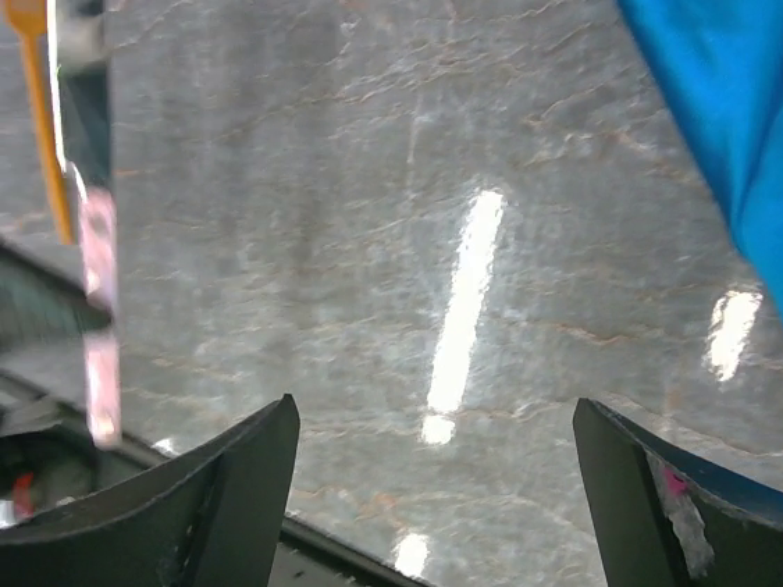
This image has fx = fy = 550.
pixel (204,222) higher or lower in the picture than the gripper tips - higher
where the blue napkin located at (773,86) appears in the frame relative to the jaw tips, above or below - above
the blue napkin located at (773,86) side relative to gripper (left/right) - right
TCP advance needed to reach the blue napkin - 11 centimetres
